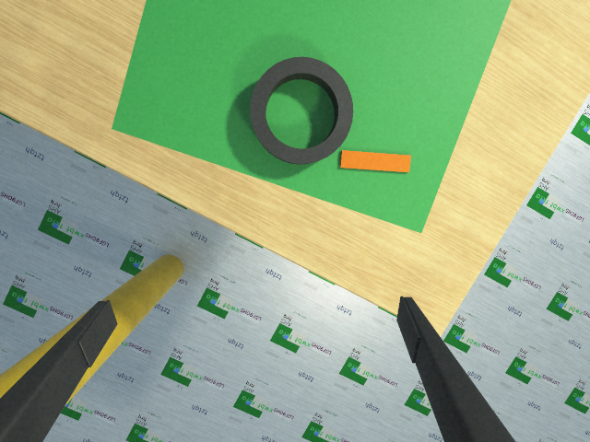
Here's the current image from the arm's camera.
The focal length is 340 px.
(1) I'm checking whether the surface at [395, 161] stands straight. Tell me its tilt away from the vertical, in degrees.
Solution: 90°.
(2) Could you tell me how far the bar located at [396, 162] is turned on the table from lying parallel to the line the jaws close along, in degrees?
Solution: 5°.
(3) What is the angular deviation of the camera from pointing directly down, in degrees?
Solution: 9°.
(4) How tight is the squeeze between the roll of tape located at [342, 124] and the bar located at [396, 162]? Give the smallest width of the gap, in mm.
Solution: 6 mm.
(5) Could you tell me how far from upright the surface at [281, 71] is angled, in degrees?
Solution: 89°.
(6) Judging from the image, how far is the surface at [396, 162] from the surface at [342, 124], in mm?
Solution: 80 mm.
